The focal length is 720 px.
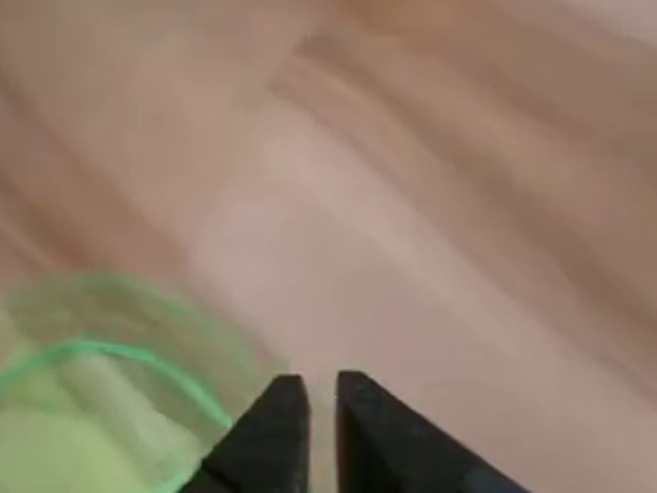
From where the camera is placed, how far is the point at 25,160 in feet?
0.72

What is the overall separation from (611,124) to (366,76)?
6.0cm

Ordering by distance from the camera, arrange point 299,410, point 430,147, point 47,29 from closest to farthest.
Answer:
point 299,410, point 430,147, point 47,29

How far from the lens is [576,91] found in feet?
0.56

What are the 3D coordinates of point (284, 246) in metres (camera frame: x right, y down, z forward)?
(-0.012, 0.000, 0.185)

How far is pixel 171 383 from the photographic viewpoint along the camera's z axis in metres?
0.18

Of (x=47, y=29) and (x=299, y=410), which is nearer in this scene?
(x=299, y=410)

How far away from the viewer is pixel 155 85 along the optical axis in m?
0.21

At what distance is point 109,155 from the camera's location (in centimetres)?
21.1

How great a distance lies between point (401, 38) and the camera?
19.1 cm

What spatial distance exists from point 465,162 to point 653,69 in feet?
0.14

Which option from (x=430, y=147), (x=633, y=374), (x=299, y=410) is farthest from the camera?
(x=430, y=147)

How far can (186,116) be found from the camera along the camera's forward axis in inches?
8.10

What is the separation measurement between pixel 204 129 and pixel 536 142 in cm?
8.8

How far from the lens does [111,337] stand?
0.19m

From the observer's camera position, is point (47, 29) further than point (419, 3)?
Yes

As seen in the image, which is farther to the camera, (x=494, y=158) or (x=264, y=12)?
(x=264, y=12)

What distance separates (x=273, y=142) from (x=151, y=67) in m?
0.05

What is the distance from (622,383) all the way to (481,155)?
0.196 feet

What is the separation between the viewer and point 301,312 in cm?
17.9

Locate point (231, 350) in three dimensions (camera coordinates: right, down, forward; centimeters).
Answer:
(-2.5, 2.7, 18.2)

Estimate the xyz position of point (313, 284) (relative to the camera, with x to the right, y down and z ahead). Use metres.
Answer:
(-0.004, 0.010, 0.180)

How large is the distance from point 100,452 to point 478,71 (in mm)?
138
